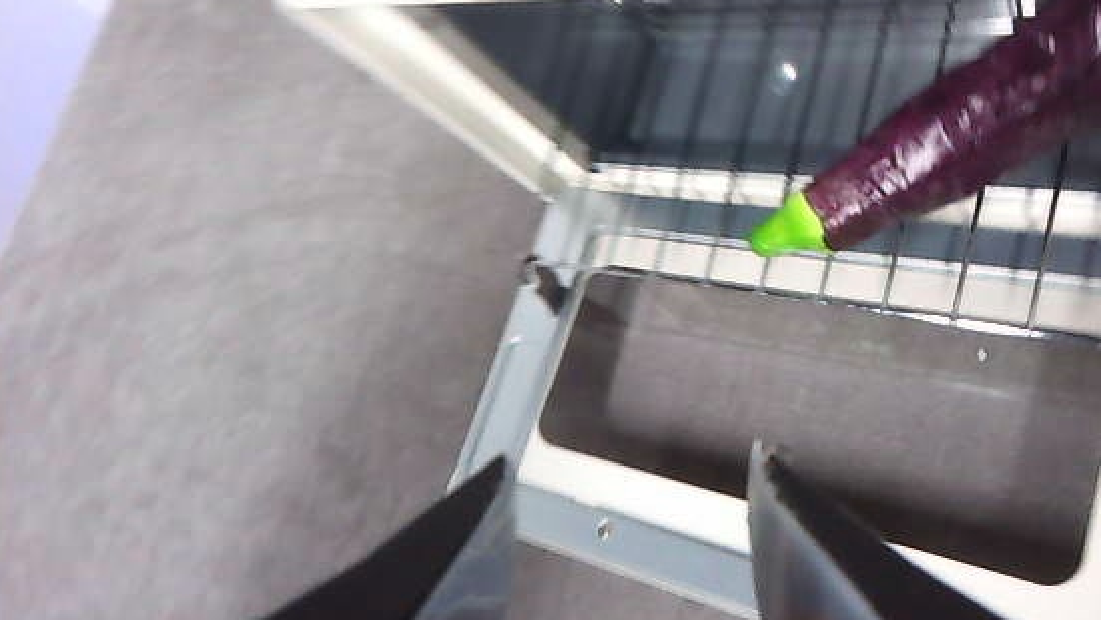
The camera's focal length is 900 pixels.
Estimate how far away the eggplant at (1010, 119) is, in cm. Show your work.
True span ≈ 3.4 cm
Edges: (969, 61), (1034, 153)
Span in the image = √((1034 - 969)² + (153 - 61)²) = 113 px
Depth = focal length · true span / span in the image = 900 · 3.4 / 113 = 27.1 cm
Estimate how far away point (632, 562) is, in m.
0.355
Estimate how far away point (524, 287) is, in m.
0.424
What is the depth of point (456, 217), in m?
0.519
